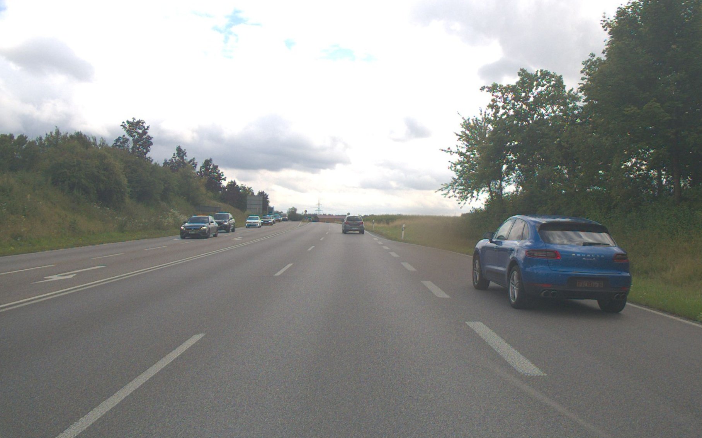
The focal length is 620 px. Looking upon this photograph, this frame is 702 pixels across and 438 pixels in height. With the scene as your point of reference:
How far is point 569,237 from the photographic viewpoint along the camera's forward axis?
32.3 ft

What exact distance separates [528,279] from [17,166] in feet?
157

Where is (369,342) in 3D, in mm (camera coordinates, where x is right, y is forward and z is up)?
(230, 7616, -1438)

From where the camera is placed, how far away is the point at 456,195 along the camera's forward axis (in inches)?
1686

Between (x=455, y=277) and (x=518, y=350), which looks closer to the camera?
(x=518, y=350)

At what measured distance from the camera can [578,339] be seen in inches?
316

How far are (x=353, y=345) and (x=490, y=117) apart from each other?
36212 mm

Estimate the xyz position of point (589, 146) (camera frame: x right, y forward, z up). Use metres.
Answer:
(11.43, 29.59, 3.33)

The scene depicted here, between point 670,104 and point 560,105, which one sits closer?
point 670,104

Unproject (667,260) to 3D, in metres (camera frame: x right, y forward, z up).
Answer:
(9.57, 18.64, -1.20)

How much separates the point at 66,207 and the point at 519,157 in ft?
96.9

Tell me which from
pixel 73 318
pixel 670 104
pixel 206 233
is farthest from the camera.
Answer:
pixel 206 233

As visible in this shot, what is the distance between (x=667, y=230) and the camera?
21.4 meters

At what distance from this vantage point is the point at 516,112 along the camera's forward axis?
3532 cm

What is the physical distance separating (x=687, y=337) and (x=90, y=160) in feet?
153

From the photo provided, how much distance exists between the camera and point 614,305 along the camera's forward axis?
35.7ft

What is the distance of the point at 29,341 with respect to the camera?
7598 mm

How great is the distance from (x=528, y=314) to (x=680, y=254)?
1221cm

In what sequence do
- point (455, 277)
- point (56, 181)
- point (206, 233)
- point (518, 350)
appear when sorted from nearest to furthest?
point (518, 350), point (455, 277), point (206, 233), point (56, 181)

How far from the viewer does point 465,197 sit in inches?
1718

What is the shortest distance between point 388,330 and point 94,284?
27.3 ft

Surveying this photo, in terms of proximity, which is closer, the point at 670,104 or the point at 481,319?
the point at 481,319

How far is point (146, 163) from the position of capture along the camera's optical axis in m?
59.8
